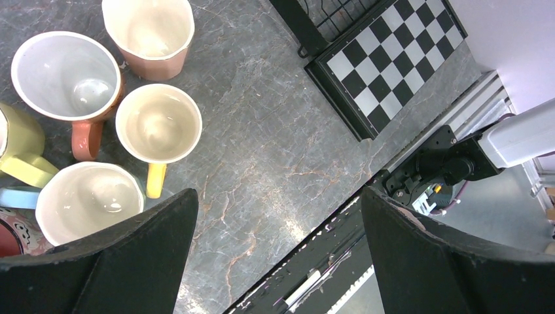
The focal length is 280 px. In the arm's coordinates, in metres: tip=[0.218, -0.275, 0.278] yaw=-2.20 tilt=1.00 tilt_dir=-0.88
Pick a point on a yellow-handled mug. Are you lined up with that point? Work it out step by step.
Yellow-handled mug: at (23, 163)
Spot straight below the gripper: (212, 184)
Error right in the picture: about -0.175 m
Error up in the picture: about 0.022 m
Picture right, in the arm's axes = (cos(yaw), sin(yaw)) = (cos(-2.20), sin(-2.20)) = (-0.589, -0.808)
Picture up, in the arm's axes = (-sin(yaw), cos(yaw)) = (0.808, -0.589)
Move = error right * picture right + error up * picture up = -0.175 * (-0.589, -0.808) + 0.022 * (0.808, -0.589) = (0.121, 0.128) m
Target = tip + move = (0.218, -0.275) + (0.121, 0.128) = (0.339, -0.147) m
Distance to move = sqrt(0.121^2 + 0.128^2) = 0.176 m
Lined up (within 0.02 m)? 0.176 >= 0.02, so no
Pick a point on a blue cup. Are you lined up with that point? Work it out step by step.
Blue cup: at (17, 196)
Spot straight below the gripper: (212, 184)
Error right in the picture: about -0.177 m
Error up in the picture: about -0.005 m
Picture right, in the arm's axes = (cos(yaw), sin(yaw)) = (cos(-2.20), sin(-2.20)) = (-0.589, -0.808)
Picture up, in the arm's axes = (-sin(yaw), cos(yaw)) = (0.808, -0.589)
Move = error right * picture right + error up * picture up = -0.177 * (-0.589, -0.808) + (-0.005) * (0.808, -0.589) = (0.100, 0.146) m
Target = tip + move = (0.218, -0.275) + (0.100, 0.146) = (0.318, -0.129) m
Distance to move = sqrt(0.100^2 + 0.146^2) = 0.177 m
Lined up (within 0.02 m)? 0.177 >= 0.02, so no
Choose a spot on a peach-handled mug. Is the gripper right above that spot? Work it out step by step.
Peach-handled mug: at (66, 75)
Spot straight below the gripper: (212, 184)
Error right in the picture: about -0.165 m
Error up in the picture: about 0.123 m
Picture right, in the arm's axes = (cos(yaw), sin(yaw)) = (cos(-2.20), sin(-2.20)) = (-0.589, -0.808)
Picture up, in the arm's axes = (-sin(yaw), cos(yaw)) = (0.808, -0.589)
Move = error right * picture right + error up * picture up = -0.165 * (-0.589, -0.808) + 0.123 * (0.808, -0.589) = (0.197, 0.061) m
Target = tip + move = (0.218, -0.275) + (0.197, 0.061) = (0.415, -0.214) m
Distance to move = sqrt(0.197^2 + 0.061^2) = 0.206 m
Lined up (within 0.02 m)? 0.206 >= 0.02, so no
